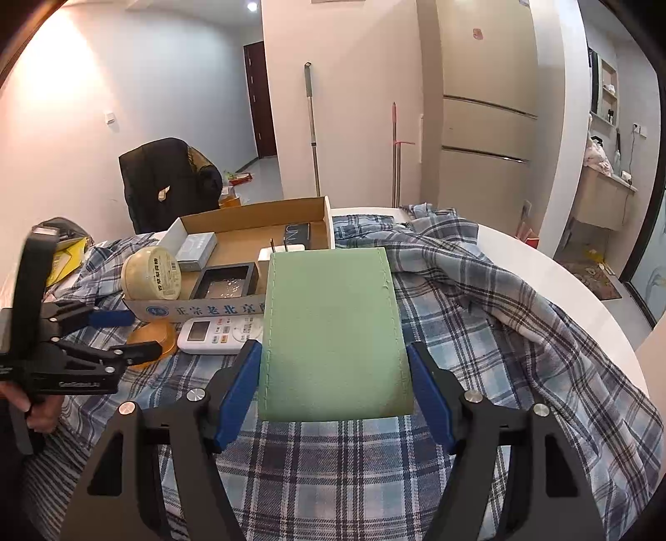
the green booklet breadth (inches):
2.7
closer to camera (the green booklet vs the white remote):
green booklet
